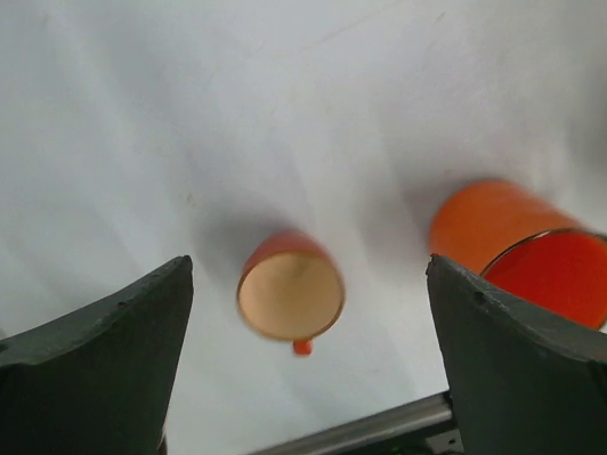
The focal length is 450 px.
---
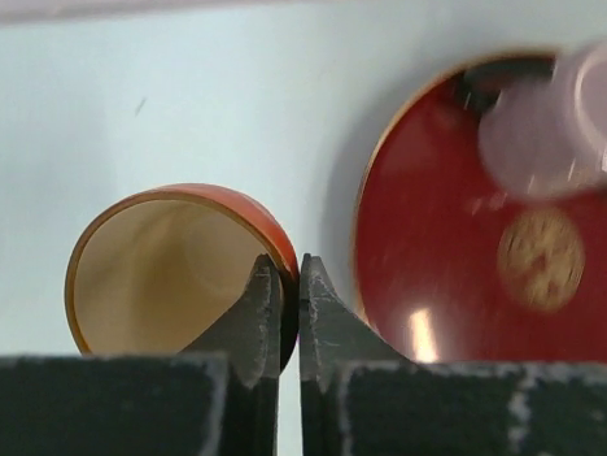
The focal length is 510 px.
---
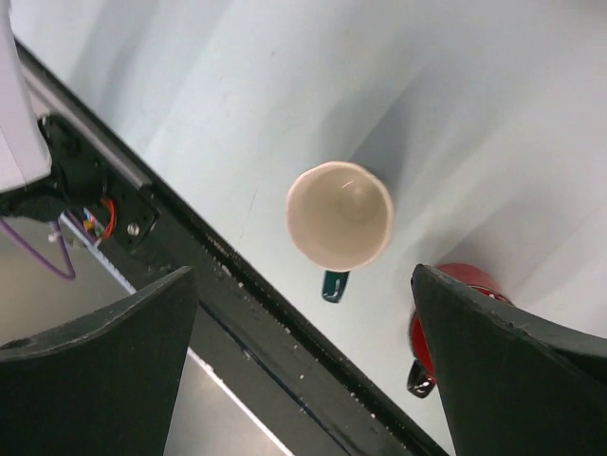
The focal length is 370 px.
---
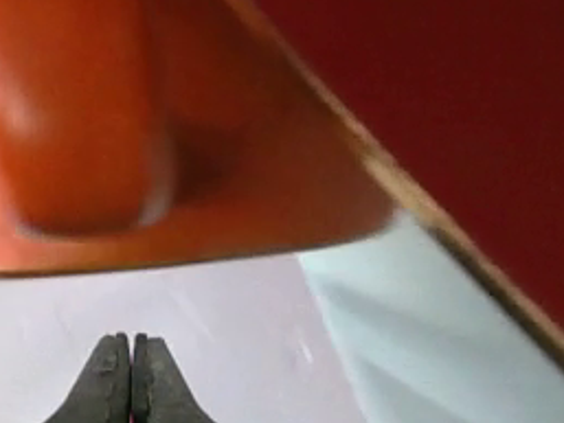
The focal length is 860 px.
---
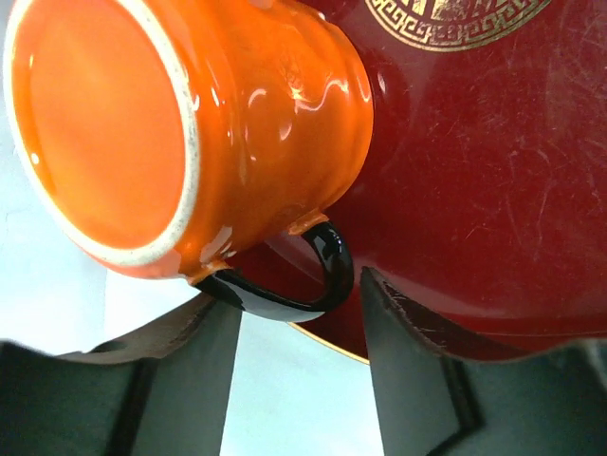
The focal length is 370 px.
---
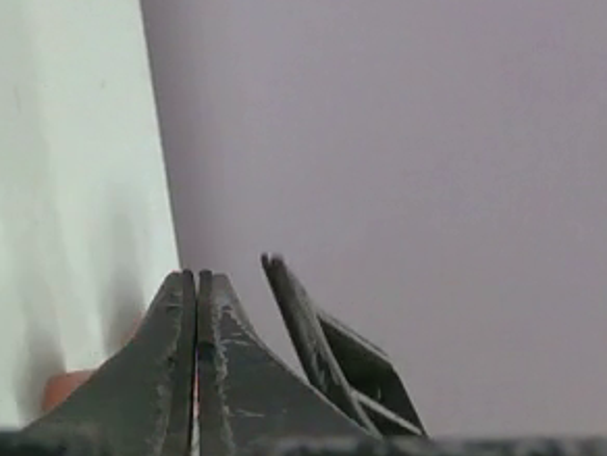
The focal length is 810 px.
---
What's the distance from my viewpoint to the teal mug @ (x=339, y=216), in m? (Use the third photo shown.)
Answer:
~0.374 metres
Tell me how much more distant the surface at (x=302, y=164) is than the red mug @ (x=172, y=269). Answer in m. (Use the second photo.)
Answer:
~0.172 metres
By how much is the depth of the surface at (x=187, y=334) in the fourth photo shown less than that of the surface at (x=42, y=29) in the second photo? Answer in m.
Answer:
0.112 metres
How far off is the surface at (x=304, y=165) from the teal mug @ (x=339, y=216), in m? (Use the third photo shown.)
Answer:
~0.067 metres
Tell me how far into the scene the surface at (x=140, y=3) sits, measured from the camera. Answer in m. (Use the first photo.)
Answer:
~0.243 metres
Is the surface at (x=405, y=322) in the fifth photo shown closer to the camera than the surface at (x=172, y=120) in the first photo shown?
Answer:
yes
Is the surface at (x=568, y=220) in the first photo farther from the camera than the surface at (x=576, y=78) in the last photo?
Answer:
no
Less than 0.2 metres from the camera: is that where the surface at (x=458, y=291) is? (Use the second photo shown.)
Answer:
no
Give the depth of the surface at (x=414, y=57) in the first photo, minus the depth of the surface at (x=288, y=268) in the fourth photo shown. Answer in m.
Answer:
0.063 metres
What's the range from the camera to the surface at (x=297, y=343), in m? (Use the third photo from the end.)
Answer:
~0.206 metres
